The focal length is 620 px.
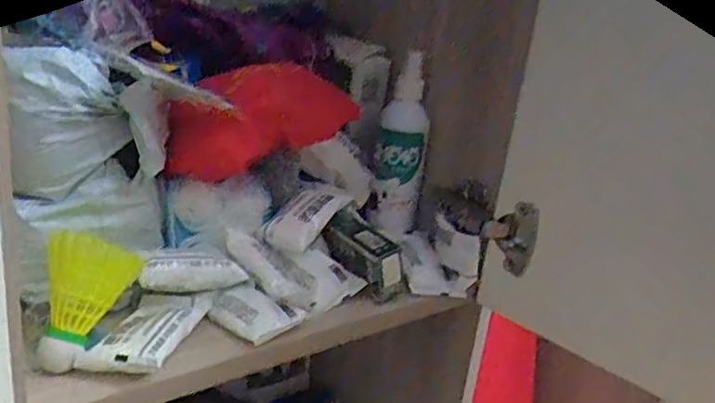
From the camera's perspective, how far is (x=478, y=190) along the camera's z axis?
0.565m

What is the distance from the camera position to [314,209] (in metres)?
0.526

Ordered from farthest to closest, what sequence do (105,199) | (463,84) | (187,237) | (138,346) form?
(463,84), (187,237), (105,199), (138,346)

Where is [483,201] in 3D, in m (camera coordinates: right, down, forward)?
(0.112, 0.000, 0.556)

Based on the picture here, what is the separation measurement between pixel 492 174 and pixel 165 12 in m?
0.309

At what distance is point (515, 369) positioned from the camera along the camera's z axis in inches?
43.42

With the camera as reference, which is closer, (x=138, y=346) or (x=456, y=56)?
(x=138, y=346)

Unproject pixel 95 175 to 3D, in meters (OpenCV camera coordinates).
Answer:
(-0.176, -0.017, 0.419)

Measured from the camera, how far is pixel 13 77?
1.212ft

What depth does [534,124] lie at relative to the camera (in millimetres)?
483

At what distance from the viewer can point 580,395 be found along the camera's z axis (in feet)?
3.419

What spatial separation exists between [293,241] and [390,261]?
80 millimetres

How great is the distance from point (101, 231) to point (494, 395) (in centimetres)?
90.3

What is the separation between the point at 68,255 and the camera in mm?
382

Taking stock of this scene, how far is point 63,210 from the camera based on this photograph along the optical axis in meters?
0.417

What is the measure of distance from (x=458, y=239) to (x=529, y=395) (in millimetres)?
690

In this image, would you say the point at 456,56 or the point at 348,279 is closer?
the point at 348,279

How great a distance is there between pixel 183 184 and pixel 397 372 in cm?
35.2

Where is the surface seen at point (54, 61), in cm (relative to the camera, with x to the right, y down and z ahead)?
(-18.1, -8.3, 37.2)

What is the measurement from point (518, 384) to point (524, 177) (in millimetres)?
721

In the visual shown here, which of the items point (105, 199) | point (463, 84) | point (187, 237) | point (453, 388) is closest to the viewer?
point (105, 199)

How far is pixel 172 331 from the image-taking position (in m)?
0.411

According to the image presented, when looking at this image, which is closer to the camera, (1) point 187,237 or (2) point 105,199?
(2) point 105,199
